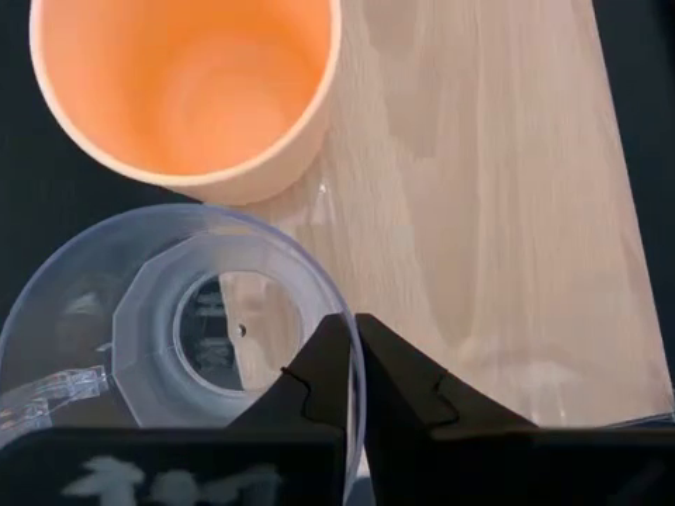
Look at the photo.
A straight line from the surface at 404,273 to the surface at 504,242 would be 5cm long.
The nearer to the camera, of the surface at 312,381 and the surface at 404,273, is the surface at 312,381.
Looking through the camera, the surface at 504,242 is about 21cm away.
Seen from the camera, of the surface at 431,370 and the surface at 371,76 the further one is the surface at 371,76.
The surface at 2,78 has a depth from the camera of 23cm.
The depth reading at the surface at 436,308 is 21cm.
